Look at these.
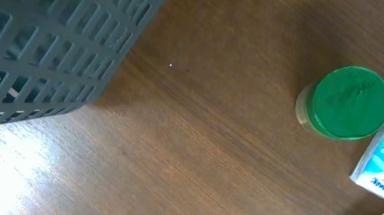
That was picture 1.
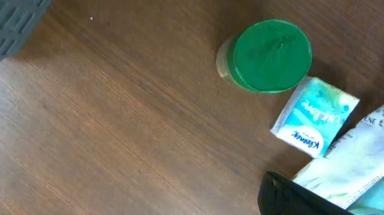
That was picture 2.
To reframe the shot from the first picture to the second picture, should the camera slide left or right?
right
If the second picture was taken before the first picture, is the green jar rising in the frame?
no
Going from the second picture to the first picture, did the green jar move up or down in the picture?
down
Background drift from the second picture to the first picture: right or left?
right
